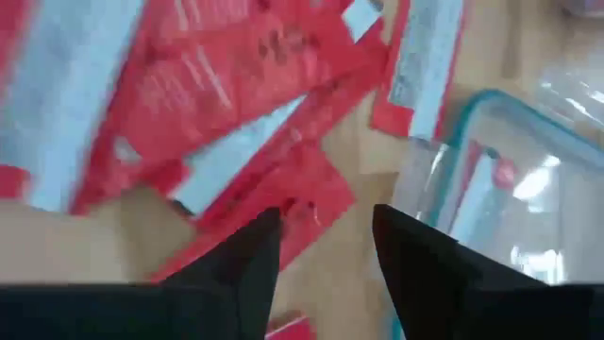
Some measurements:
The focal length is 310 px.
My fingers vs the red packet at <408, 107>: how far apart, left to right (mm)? Right 47 mm
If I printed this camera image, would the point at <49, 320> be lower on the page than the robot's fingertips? Yes
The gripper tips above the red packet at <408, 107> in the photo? No
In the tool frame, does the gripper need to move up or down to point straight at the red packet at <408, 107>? Up
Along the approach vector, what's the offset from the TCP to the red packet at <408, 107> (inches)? 2.8 in
